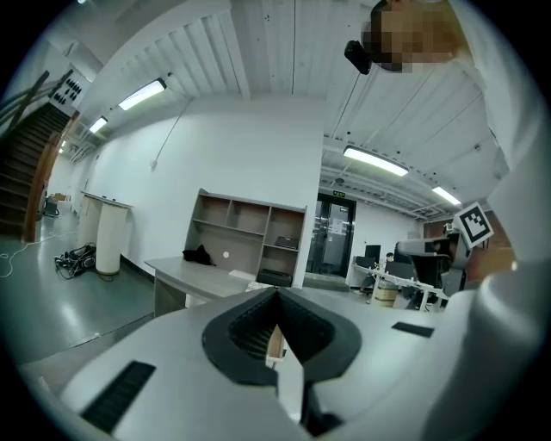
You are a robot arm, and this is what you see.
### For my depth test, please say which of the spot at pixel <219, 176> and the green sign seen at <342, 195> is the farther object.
The green sign seen at <342, 195>.

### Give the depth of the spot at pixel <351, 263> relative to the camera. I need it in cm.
323.5 cm.

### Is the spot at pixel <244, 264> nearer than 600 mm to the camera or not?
No.

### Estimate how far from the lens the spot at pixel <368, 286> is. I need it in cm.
263.1 cm.

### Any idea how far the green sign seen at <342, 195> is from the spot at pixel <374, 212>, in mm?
1535 mm.

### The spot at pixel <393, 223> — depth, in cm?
339.0 cm.

